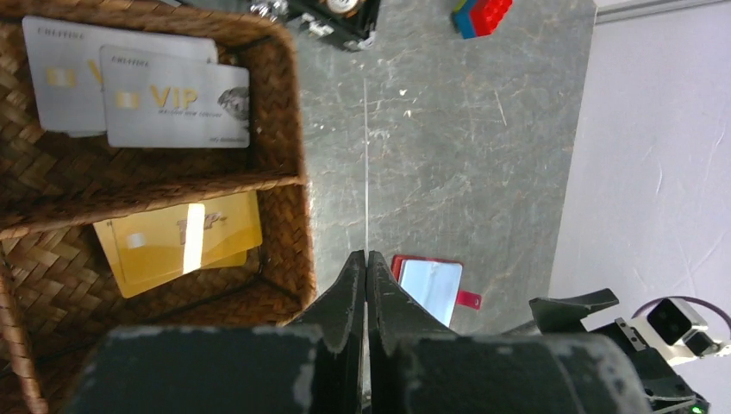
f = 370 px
Suppose the arm on whichever side of the frame is closer handles the card located at column 176, row 99. Is that the left-side arm?

yes

If only the left half of the picture were blacked out, would the card located at column 176, row 99 be mostly blacked out too?

yes

